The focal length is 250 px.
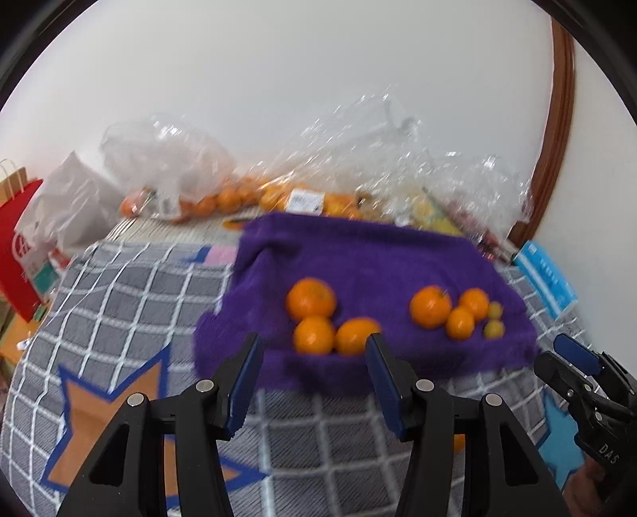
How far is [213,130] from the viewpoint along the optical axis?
351 mm

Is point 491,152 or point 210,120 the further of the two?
point 491,152

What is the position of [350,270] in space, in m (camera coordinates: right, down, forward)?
(0.043, -0.007, 0.290)

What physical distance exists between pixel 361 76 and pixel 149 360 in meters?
0.500

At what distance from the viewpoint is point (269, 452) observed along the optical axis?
0.420ft

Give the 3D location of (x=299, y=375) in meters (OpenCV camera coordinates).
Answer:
(-0.010, 0.068, 0.158)

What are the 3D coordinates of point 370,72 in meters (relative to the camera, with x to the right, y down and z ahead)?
(0.099, -0.361, 0.312)

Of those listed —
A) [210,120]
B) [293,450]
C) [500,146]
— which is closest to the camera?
[293,450]

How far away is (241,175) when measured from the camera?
405 millimetres

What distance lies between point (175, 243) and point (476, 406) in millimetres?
332

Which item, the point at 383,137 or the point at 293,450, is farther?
the point at 383,137

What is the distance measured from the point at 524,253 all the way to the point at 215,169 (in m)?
0.550

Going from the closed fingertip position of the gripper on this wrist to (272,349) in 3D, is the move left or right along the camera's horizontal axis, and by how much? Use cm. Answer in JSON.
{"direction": "left", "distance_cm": 2.8}

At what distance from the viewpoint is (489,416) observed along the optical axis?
5.3 centimetres

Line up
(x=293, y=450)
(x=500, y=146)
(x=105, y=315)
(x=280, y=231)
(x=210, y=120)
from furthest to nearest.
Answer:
(x=500, y=146)
(x=210, y=120)
(x=280, y=231)
(x=105, y=315)
(x=293, y=450)

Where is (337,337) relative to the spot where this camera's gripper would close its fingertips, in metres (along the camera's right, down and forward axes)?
(0.018, 0.013, 0.060)

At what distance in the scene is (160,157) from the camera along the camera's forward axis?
8.04 inches

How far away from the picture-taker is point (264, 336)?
16.5 centimetres

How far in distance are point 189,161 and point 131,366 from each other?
0.218 m

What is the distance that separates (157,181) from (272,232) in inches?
5.90

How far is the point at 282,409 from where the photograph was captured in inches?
6.23

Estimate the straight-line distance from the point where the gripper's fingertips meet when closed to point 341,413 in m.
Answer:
0.077

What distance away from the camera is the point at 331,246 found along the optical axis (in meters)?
0.323

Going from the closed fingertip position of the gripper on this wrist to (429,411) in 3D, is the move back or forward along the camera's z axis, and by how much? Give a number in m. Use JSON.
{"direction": "back", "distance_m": 0.069}

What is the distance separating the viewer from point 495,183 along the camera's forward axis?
300mm

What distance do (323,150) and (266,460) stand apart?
397 mm

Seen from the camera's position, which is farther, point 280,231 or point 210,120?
point 210,120
